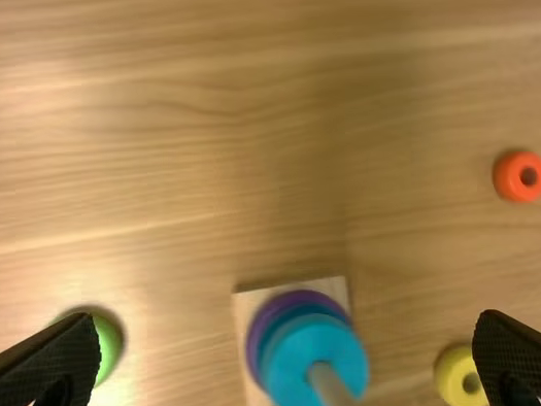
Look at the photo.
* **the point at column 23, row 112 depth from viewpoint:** 28.0 cm
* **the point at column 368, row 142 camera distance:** 31.9 cm
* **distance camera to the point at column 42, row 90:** 28.2 cm
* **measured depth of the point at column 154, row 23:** 29.3 cm
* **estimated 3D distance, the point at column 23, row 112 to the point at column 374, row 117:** 25.7 cm
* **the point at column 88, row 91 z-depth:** 28.6 cm
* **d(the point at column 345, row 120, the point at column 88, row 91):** 19.1 cm
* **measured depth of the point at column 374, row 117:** 32.0 cm
